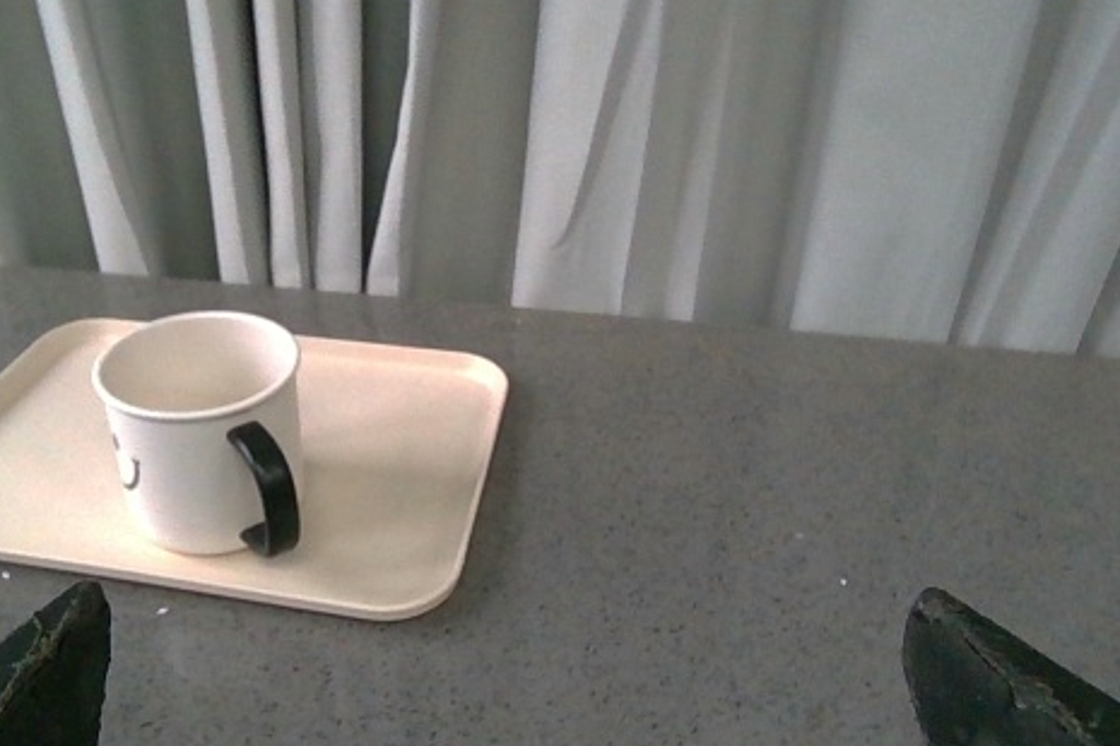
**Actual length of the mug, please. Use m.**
0.119 m

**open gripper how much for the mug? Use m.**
0.082 m

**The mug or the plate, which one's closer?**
the mug

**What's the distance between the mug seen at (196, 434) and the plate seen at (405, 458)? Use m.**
0.152 m

